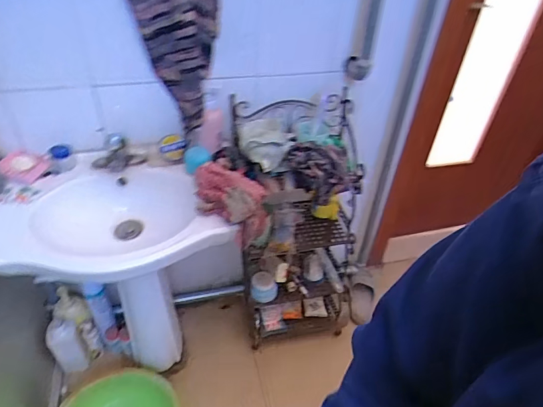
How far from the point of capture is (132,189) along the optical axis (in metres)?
1.029

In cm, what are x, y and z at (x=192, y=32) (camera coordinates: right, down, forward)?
(-17.7, -38.4, 92.0)

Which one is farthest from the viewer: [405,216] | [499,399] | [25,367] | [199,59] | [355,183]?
[405,216]

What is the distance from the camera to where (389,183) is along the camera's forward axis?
1.566m

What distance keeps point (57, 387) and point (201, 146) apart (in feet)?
3.038

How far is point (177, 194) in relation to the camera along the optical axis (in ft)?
3.406

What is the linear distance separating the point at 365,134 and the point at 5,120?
3.204ft

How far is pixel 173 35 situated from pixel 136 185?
370 millimetres

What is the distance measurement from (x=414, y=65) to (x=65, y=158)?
39.84 inches

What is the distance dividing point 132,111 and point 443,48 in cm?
107.8

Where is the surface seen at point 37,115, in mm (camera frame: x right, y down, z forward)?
(-558, -210, 980)

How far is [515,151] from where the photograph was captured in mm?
1926

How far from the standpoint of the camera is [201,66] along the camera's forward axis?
3.267ft

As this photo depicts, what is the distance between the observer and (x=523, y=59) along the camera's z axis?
5.427ft

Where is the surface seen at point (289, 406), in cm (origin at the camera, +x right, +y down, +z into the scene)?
(5.8, 65.4, 131.8)

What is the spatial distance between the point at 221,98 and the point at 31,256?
54.2 cm

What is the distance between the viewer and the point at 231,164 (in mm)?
1041

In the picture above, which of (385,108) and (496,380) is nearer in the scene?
(496,380)

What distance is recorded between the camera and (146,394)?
4.190ft

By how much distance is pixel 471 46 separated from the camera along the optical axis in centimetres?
151.0

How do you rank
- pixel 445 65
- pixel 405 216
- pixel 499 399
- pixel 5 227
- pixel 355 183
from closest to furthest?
1. pixel 499 399
2. pixel 5 227
3. pixel 355 183
4. pixel 445 65
5. pixel 405 216

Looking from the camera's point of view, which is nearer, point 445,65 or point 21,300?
point 21,300

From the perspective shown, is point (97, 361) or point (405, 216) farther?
point (405, 216)
